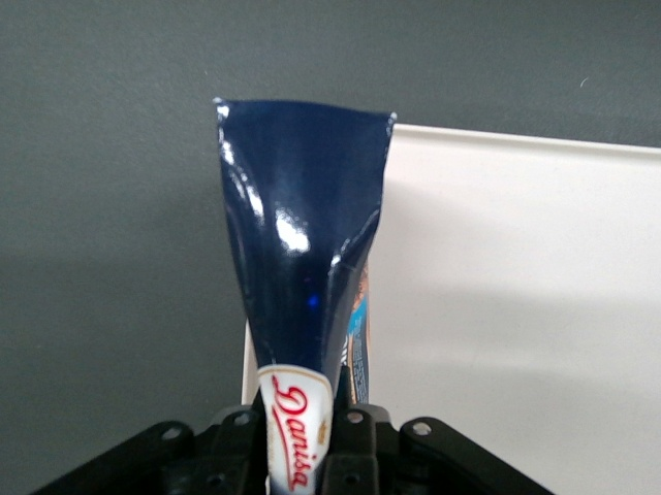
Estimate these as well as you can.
Prompt: Estimate the sideways and vertical offset of the pale tray at (517,308) from the gripper's line of sight.
Response: 12.1 centimetres right, 0.7 centimetres up.

Prompt: Q: how far are the fingertips from the dark-blue cookie box at (301,228)?
Response: 8.8 centimetres.

Prompt: How much does the wrist need to advance for the fingertips to be even with the pale tray at (517,308)?
Response: 7.3 centimetres.

